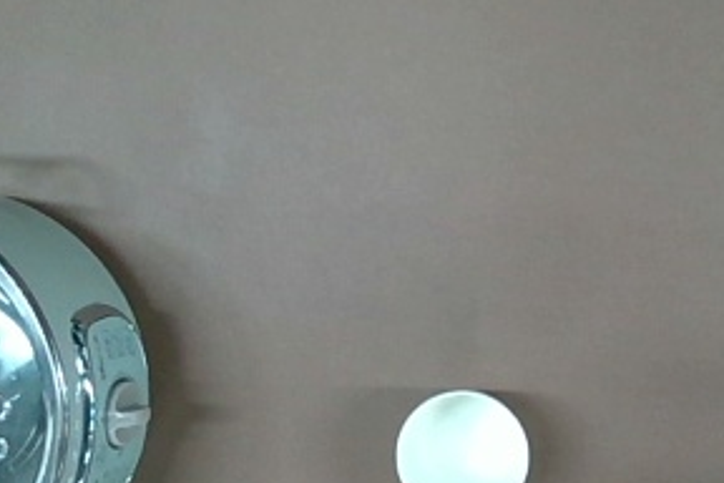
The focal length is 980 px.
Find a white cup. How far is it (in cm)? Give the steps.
Location: (463, 444)
Opposite edges: (395, 456), (529, 456)
Span in the image = 529 − 395 = 134 px
True span ≈ 7.7 cm
Depth = focal length × true span / span in the image = 980 × 7.7 / 134 = 56.3 cm
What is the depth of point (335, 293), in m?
0.64
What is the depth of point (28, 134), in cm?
63.9
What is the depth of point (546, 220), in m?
0.63
